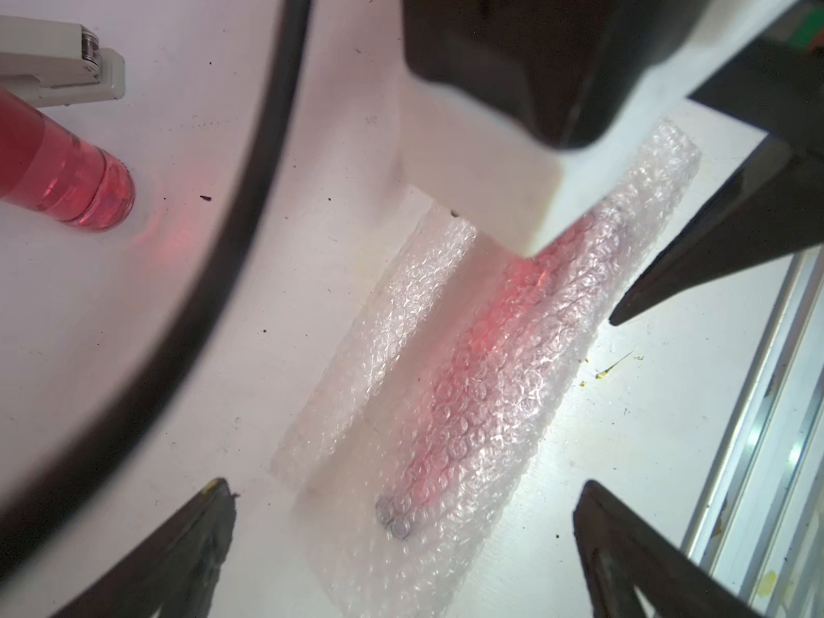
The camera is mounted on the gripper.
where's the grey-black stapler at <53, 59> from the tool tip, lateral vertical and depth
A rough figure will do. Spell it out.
Left by twenty-two centimetres, up by twelve centimetres, forward by twenty-one centimetres.
